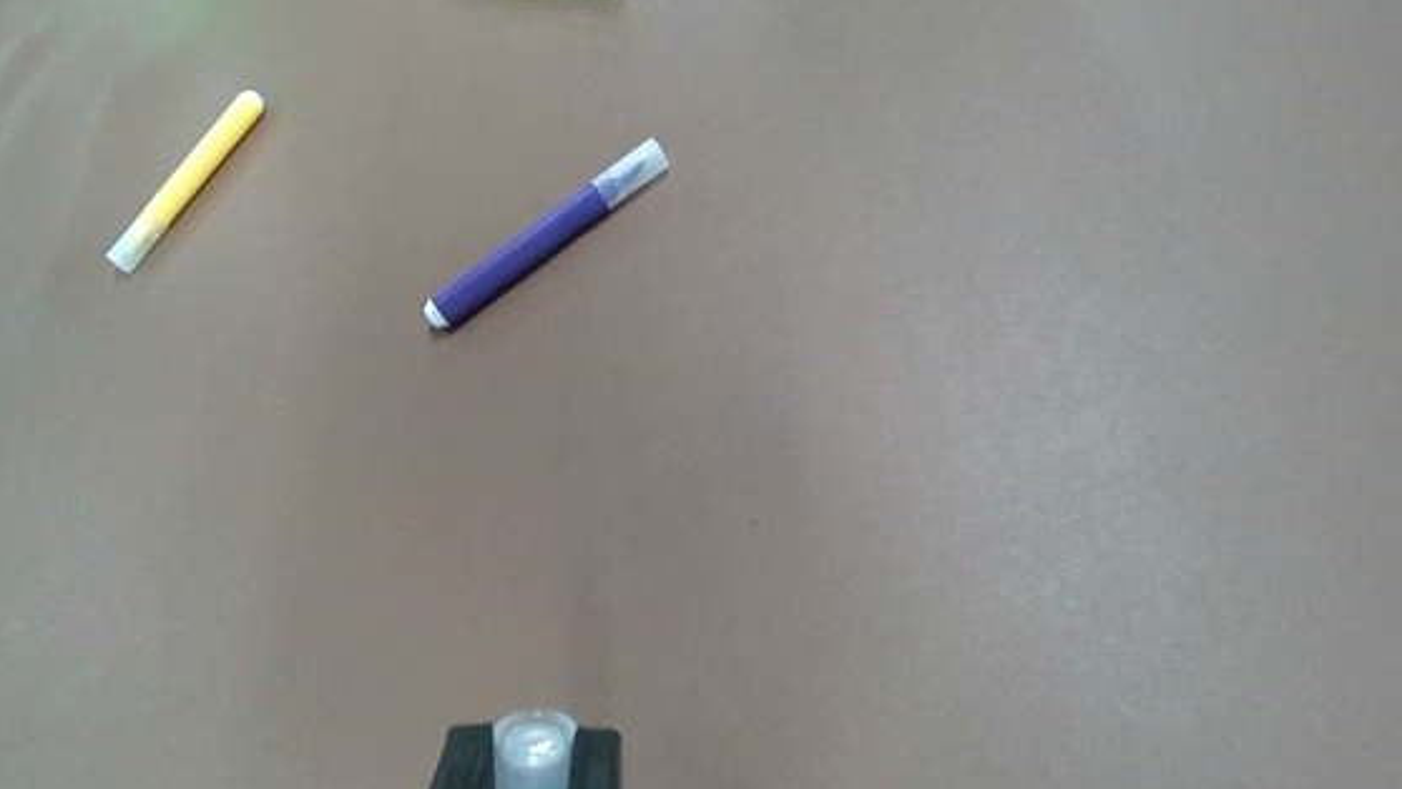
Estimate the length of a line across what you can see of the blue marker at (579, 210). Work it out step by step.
True size ≈ 13.2 cm
Edge pixels: (430, 322), (661, 150)
Size in pixels = √((661 - 430)² + (322 - 150)²) = 288 px
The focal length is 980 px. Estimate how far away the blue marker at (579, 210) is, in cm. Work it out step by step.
Distance from the camera = focal length × true size / size in pixels = 980 × 13.2 / 288 = 44.9 cm
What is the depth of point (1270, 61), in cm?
36.4
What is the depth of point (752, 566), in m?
0.345
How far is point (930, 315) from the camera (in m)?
0.365
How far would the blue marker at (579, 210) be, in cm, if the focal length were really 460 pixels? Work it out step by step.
Distance from the camera = focal length × true size / size in pixels = 460 × 13.2 / 288 = 21.1 cm
